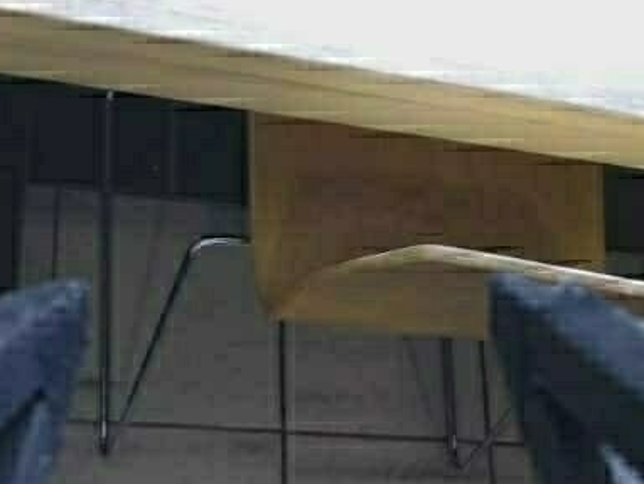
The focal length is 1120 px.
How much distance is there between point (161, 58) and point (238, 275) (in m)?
0.704

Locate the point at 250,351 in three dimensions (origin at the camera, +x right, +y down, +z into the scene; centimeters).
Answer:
(-8.3, 12.7, 129.2)

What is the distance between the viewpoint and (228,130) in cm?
134.7

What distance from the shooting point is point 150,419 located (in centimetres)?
123.4

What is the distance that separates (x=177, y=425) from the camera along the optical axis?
4.073 ft

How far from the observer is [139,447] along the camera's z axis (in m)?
1.221

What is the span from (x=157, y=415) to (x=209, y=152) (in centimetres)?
31.8

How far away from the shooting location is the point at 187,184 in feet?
4.303

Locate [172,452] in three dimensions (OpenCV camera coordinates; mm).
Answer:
(-165, 234, 1232)

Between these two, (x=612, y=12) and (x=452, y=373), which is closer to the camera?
(x=612, y=12)

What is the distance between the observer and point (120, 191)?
1.286m

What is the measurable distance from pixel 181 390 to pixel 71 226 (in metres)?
0.222

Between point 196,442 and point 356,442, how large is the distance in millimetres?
191

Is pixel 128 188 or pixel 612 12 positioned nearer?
pixel 612 12

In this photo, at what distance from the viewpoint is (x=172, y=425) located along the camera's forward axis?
4.068ft

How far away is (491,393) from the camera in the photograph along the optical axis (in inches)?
54.42

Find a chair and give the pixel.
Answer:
(425,225)
